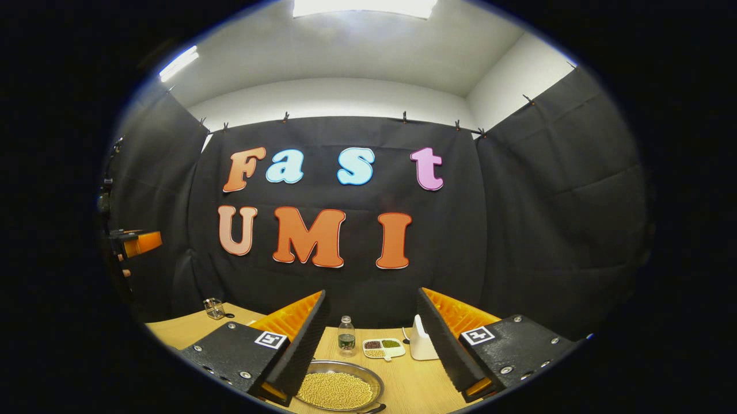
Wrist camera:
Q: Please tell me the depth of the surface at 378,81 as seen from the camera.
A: 199.8 cm
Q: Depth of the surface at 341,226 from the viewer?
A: 85.7 cm
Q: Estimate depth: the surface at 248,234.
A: 78.1 cm
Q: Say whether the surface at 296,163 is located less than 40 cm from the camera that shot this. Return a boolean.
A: False
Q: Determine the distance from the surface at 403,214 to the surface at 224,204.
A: 99.4 cm
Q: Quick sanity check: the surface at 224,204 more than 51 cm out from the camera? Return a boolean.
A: True
